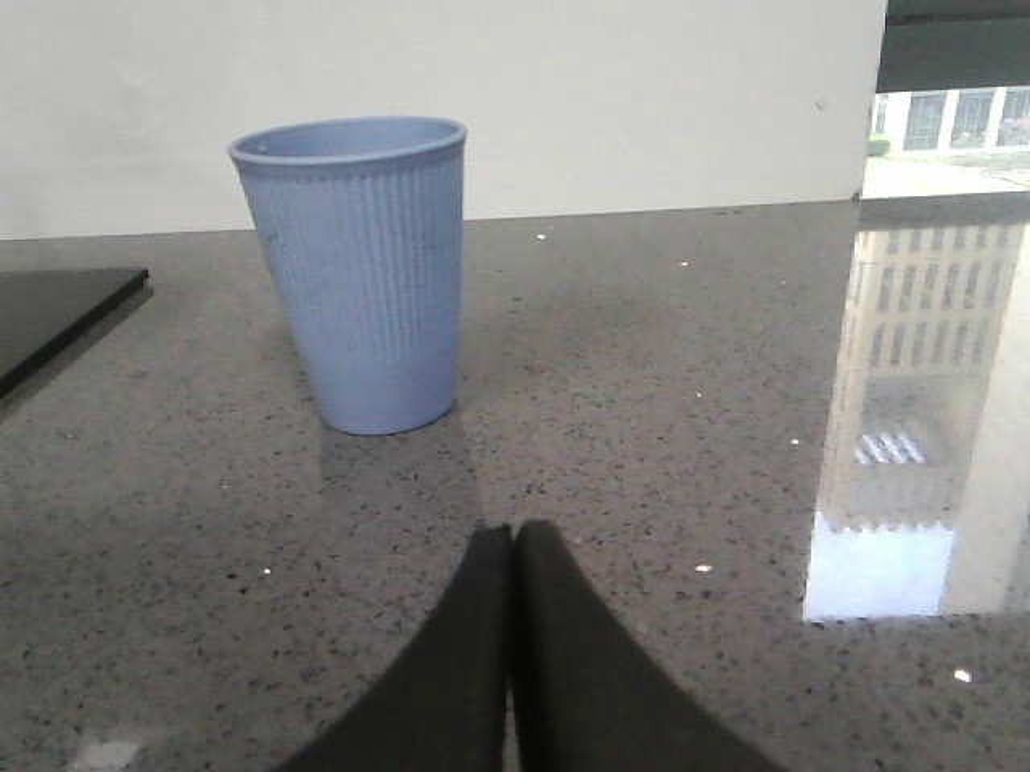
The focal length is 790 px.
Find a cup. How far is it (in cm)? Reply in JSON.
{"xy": [361, 267], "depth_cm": 26.1}
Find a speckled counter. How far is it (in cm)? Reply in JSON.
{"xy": [918, 497], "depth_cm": 25.1}
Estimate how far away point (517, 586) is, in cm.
9.6
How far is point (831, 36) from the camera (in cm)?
50.9
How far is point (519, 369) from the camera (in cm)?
34.8
